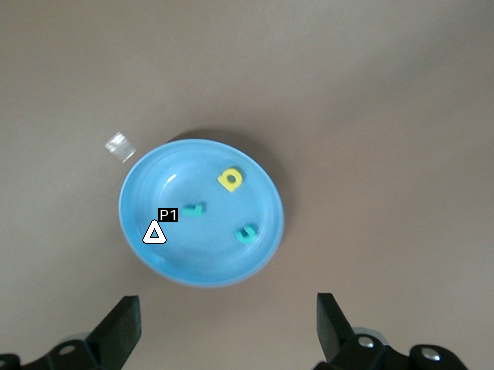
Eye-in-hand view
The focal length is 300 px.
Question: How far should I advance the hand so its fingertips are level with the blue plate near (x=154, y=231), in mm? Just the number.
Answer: 218

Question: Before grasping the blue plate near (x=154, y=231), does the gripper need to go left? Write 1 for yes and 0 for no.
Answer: 1

